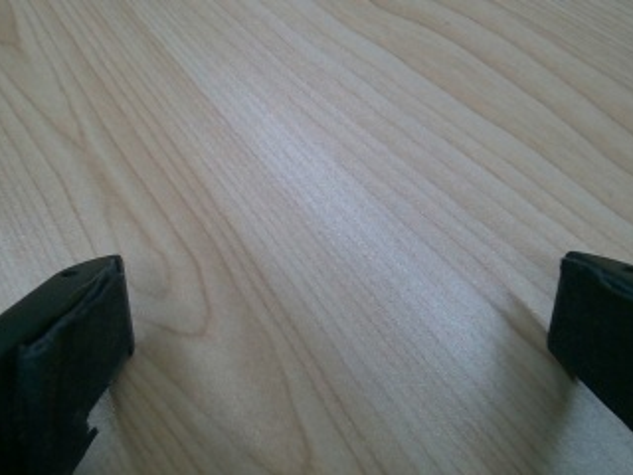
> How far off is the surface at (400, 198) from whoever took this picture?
That's 11.3 cm.
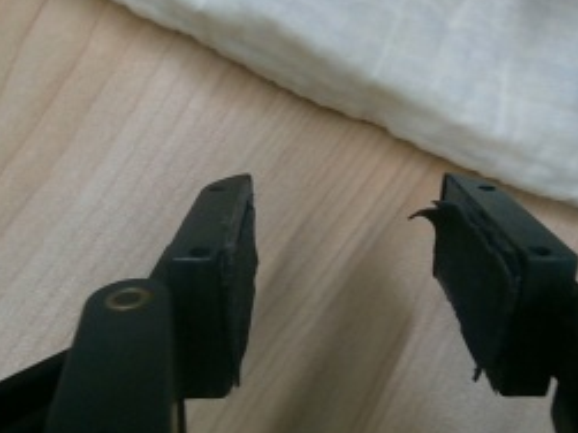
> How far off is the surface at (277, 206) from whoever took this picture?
That's 12.6 cm.
